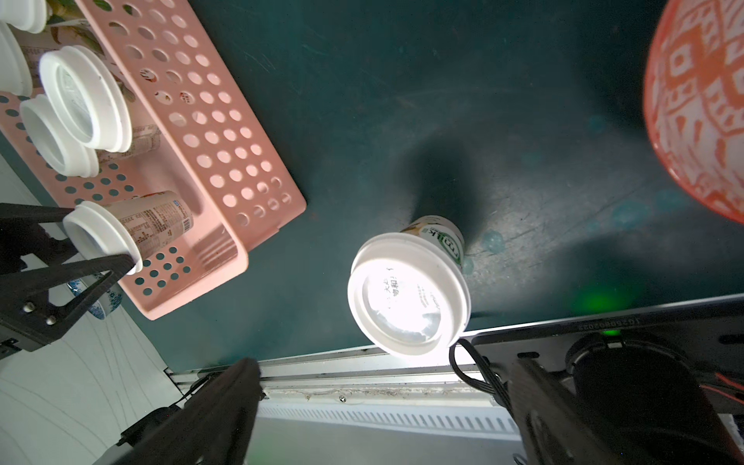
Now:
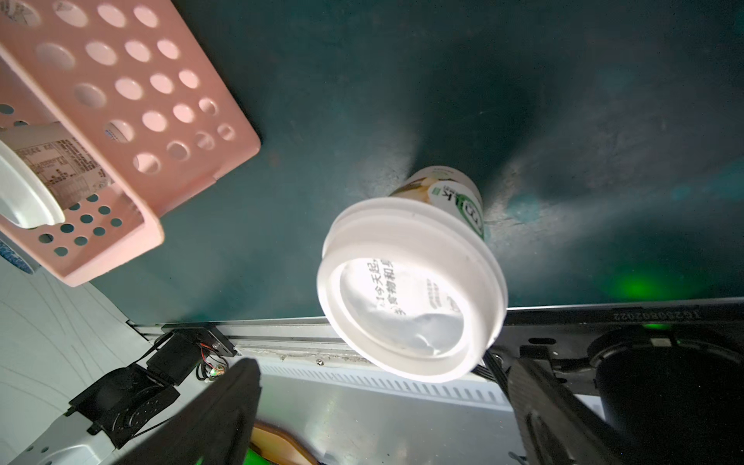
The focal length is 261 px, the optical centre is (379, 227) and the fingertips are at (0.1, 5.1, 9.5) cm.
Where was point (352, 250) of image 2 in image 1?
[370, 264]
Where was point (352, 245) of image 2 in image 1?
[369, 261]
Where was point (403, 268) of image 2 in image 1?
[402, 277]
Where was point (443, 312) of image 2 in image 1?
[431, 311]
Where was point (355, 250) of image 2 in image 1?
[371, 264]
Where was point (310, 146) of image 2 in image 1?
[341, 205]
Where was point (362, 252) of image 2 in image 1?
[375, 265]
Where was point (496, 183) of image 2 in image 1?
[472, 226]
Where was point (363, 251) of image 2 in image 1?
[376, 264]
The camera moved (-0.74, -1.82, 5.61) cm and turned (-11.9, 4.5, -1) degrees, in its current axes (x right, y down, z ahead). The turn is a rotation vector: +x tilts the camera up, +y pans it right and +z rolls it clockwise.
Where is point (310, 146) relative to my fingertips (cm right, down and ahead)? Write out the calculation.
Same point in image 1: (341, 205)
Lens distortion: small
With the camera's turn undone = (341, 205) rotated by (11.9, -4.5, 1) degrees = (319, 147)
Parallax in x = 319 − 310 = 9 px, too small to triangulate
Depth by eye ≈ 16.3 cm
Right of the camera ≈ -4.3 cm
Down from the camera ≈ -4.7 cm
Offset = (right, down, depth) − fingertips = (-4.3, -4.7, 16.3) − (0.1, 5.1, 9.5) = (-4.4, -9.8, 6.8) cm
Would the fingertips close on that exact spot? no
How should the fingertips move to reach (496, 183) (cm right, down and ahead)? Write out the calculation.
Same point in image 1: (472, 226)
Lens distortion: small
With the camera's turn undone = (472, 226) rotated by (11.9, -4.5, 1) degrees = (452, 173)
Parallax in x = 452 − 496 = -44 px
Pixels from centre = 452 − 379 = 73 px
Depth = (focal length × move right − pixels from centre × move ahead) ÷ parallax = (261 × (-0.74) − 73 × 5.61) ÷ (-44) = (-193.14 − 409.53) ÷ (-44) = -602.67 ÷ (-44) = 13.7 cm
Right of the camera ≈ 6.1 cm
Down from the camera ≈ -2.1 cm
Offset = (right, down, depth) − fingertips = (6.1, -2.1, 13.7) − (0.1, 5.1, 9.5) = (6.0, -7.2, 4.2) cm
Would the fingertips close on that exact spot? no
